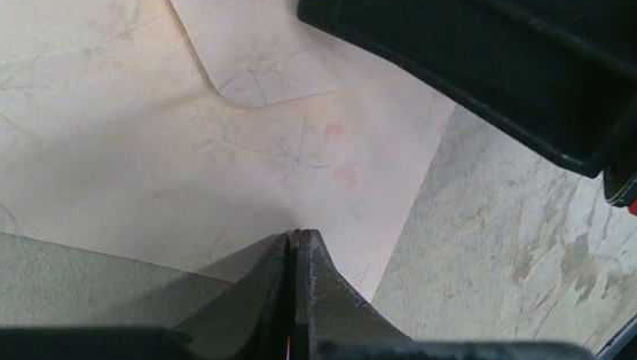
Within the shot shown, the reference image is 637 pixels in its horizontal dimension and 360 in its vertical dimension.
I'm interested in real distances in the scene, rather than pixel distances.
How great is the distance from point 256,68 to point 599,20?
0.269 feet

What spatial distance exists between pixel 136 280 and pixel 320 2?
0.281ft

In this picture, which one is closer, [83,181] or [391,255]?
[83,181]

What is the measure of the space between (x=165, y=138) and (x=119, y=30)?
2.8cm

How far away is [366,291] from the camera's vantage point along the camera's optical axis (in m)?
0.179

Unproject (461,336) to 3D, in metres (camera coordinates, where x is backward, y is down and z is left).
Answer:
(-0.219, 0.069, -0.063)

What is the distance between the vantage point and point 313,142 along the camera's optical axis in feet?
0.487

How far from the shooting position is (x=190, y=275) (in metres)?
0.139

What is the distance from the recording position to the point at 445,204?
0.622 feet

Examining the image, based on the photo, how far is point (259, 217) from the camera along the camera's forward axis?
0.145 metres

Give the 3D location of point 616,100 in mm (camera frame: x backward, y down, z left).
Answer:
(-95, -16, -59)

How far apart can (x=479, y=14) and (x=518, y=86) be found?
19 mm

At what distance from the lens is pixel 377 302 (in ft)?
0.603

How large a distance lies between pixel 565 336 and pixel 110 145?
0.860 feet

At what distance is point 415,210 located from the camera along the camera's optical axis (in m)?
0.181

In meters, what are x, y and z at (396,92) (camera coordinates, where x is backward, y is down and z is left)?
(-0.161, -0.029, -0.026)

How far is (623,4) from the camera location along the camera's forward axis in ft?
0.299

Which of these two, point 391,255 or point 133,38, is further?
point 391,255

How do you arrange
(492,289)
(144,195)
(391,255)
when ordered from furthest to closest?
(492,289)
(391,255)
(144,195)

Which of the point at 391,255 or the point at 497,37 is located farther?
the point at 391,255

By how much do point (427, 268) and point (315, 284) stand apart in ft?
0.345

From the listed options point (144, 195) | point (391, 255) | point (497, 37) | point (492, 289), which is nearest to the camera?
point (497, 37)

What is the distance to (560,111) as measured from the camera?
0.350ft
